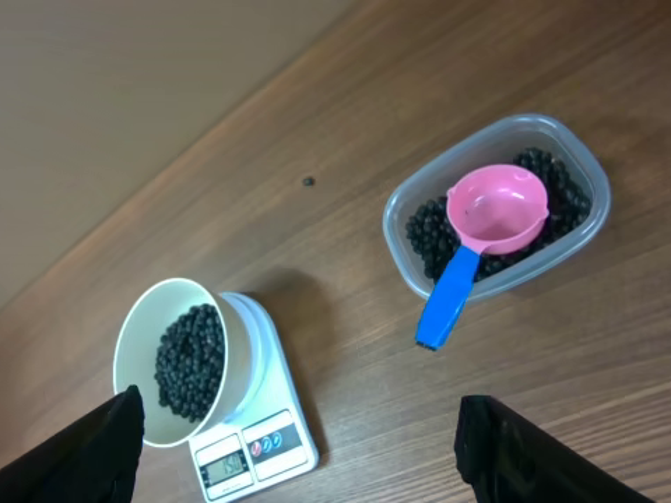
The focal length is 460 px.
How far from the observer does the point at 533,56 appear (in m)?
0.445

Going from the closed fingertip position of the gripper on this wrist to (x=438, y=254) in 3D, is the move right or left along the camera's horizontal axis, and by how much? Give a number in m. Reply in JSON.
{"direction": "right", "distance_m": 0.096}

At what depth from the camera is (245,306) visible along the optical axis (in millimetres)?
503

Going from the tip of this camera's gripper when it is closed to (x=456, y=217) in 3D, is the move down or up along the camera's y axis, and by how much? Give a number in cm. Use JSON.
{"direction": "up", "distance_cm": 6.3}

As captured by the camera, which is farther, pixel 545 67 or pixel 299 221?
pixel 299 221

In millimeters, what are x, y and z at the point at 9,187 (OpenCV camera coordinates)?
(-468, -91, 616)

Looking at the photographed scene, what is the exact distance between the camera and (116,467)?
7.8cm

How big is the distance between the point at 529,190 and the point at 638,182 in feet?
0.304

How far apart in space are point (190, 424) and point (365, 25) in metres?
0.507

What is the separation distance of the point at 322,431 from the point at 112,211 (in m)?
0.512

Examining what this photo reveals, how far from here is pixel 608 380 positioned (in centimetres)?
35.8

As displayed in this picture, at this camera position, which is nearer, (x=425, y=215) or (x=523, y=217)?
(x=523, y=217)

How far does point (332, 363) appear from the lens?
47.4 centimetres

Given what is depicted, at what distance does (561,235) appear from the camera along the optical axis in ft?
1.161

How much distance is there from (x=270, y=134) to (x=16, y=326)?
24.77 inches

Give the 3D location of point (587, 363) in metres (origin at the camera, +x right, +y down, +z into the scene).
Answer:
(0.197, 0.088, 0.366)

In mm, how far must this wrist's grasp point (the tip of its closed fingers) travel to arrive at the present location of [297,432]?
388

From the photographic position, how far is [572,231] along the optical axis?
0.352 metres

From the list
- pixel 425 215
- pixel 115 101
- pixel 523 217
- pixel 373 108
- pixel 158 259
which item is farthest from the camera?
pixel 158 259

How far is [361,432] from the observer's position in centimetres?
44.2

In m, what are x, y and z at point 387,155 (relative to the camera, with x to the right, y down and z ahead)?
(0.056, -0.104, 0.499)

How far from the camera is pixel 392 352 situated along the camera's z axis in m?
0.446

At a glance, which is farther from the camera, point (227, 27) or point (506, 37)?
point (227, 27)

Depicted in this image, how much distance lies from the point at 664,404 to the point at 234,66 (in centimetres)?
56.7

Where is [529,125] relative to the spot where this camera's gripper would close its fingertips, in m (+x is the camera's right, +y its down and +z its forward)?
(0.156, -0.133, 0.264)

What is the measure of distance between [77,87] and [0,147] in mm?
141

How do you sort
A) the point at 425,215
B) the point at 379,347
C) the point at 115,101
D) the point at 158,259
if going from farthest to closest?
the point at 158,259
the point at 115,101
the point at 379,347
the point at 425,215
